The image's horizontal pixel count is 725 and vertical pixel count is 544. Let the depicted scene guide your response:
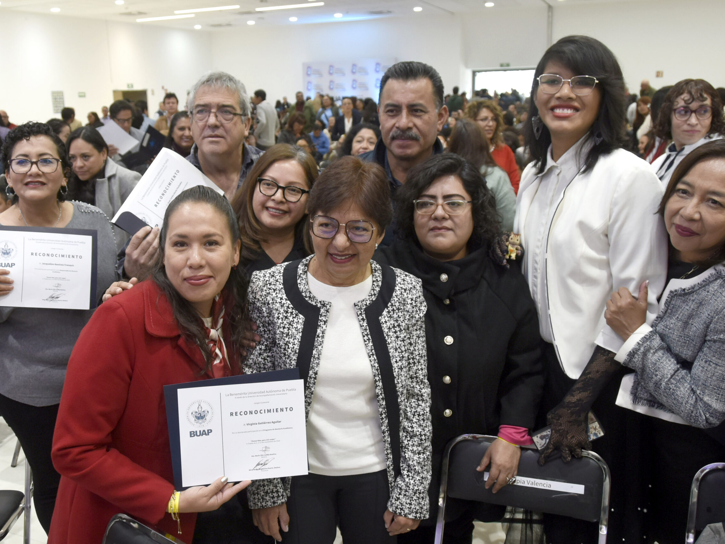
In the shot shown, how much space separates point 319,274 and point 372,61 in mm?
19006

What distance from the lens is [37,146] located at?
6.91ft

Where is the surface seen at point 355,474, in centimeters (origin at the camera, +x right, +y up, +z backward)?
(-2, -60, -173)

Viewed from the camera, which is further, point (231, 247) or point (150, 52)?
point (150, 52)

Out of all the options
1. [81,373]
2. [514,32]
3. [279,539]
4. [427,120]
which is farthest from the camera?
[514,32]

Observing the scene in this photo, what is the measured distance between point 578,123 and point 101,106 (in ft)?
61.8

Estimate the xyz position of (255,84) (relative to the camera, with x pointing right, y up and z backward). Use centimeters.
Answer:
(-396, 696, -2178)

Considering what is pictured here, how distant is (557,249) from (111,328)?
1379 mm

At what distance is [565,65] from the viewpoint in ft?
6.30

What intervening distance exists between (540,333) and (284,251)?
3.14 feet

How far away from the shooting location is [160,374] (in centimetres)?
153

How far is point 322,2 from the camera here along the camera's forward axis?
1533cm

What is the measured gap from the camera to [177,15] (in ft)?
57.1

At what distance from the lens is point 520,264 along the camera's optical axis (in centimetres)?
209

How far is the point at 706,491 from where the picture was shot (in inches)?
70.0

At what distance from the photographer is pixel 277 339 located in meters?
1.68

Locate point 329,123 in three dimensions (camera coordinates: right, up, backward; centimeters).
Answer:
(-80, 357, -1411)

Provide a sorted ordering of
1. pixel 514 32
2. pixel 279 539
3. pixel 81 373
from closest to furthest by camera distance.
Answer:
pixel 81 373
pixel 279 539
pixel 514 32

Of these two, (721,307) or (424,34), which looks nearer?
(721,307)

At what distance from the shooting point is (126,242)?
2.61 metres

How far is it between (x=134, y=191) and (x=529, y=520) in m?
1.93

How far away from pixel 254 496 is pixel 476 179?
122cm
